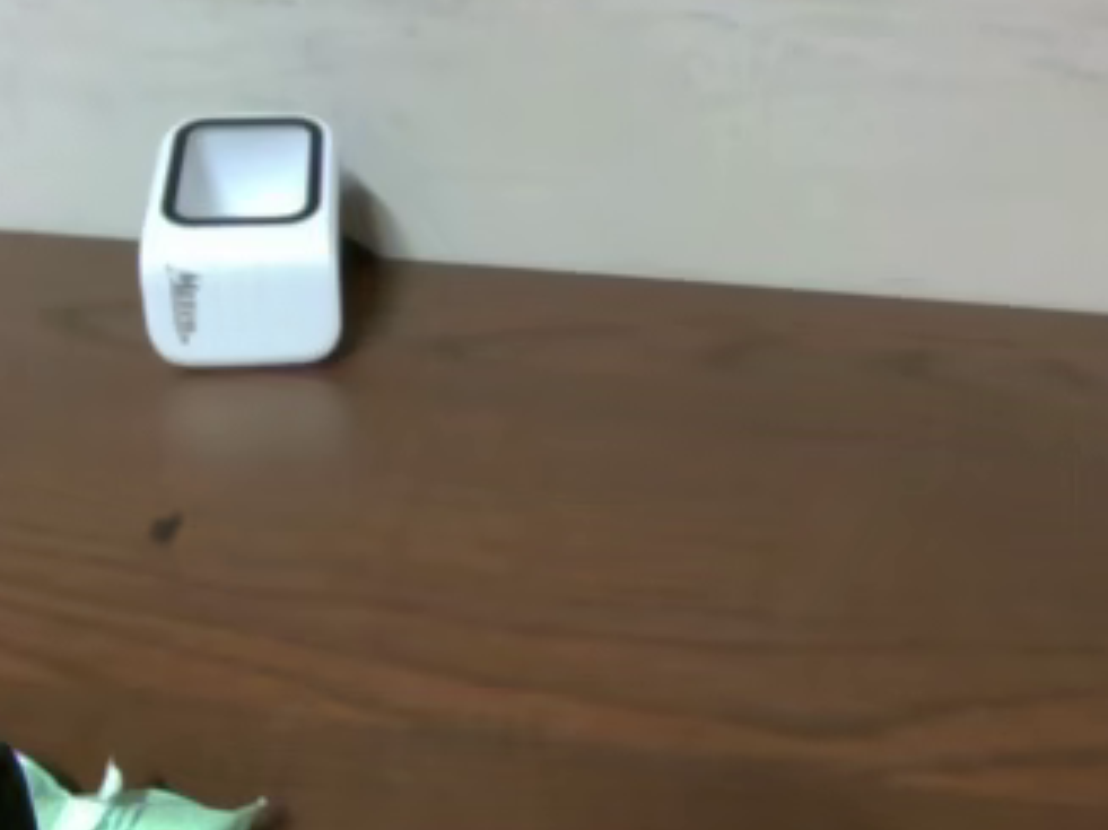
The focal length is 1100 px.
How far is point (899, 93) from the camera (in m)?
0.553
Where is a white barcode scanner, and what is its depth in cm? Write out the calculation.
Location: (242, 242)
Edge pixels: (140, 240), (337, 240)
Size in the image = 337 − 140 = 197 px
True size ≈ 8.7 cm
Depth = focal length × true size ÷ size in the image = 1100 × 8.7 ÷ 197 = 48.6 cm
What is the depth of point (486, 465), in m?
0.448
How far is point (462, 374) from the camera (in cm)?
51.8
